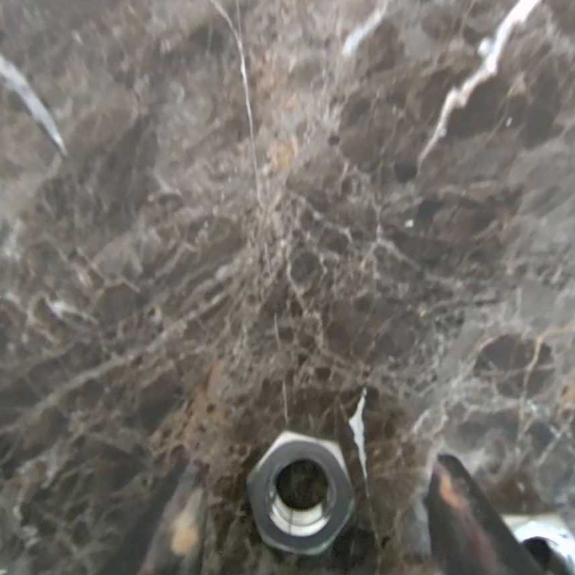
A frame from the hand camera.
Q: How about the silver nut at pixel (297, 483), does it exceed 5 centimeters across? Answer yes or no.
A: no
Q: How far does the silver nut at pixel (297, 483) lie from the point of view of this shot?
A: 10.7 centimeters
